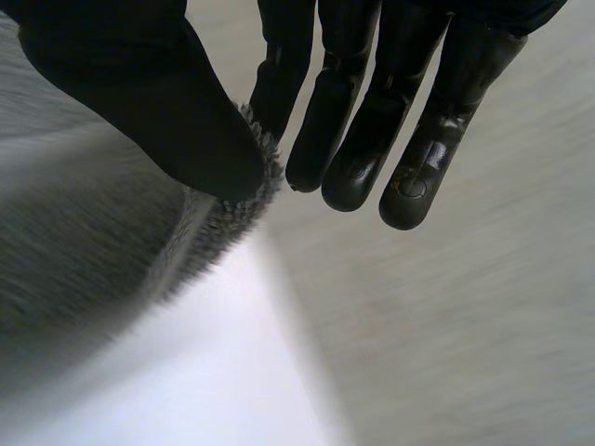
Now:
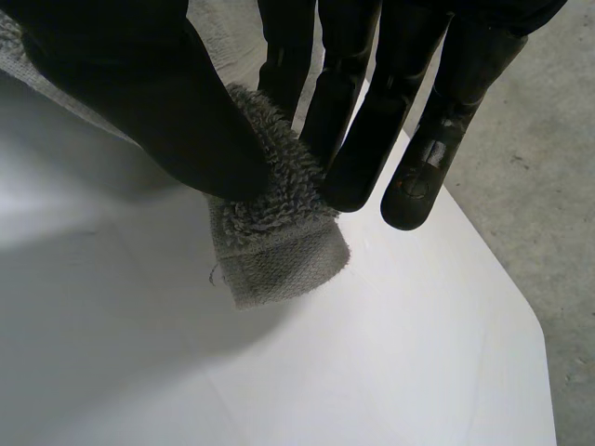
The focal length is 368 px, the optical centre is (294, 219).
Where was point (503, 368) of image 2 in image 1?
out of view
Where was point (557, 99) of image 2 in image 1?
[392, 286]
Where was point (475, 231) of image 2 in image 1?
[314, 385]
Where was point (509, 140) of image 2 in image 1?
[353, 309]
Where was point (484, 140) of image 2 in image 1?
[335, 303]
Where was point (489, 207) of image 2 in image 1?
[330, 364]
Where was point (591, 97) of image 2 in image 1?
[416, 292]
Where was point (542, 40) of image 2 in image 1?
[387, 235]
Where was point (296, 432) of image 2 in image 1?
out of view
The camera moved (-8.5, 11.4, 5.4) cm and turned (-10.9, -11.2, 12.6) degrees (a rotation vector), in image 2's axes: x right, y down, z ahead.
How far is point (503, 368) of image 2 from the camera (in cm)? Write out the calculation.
In image 1: out of view, so can't triangulate
Depth by eye ≈ 36.4 cm
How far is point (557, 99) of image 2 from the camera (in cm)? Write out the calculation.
In image 1: (392, 286)
Lens distortion: small
With the camera's turn undone = (392, 286) rotated by (10.9, 11.2, -12.6) degrees = (478, 185)
Shift in y = 185 - 99 = 86 px
Pixels from centre = 185 - 219 = -34 px
Depth = (focal length × move down - pixels from centre × move ahead) / shift = (368 × 11.4 - (-34) × 5.4) / 86 = (4195.2 - (-183.6)) / 86 = 4378.8 / 86 = 50.9 cm
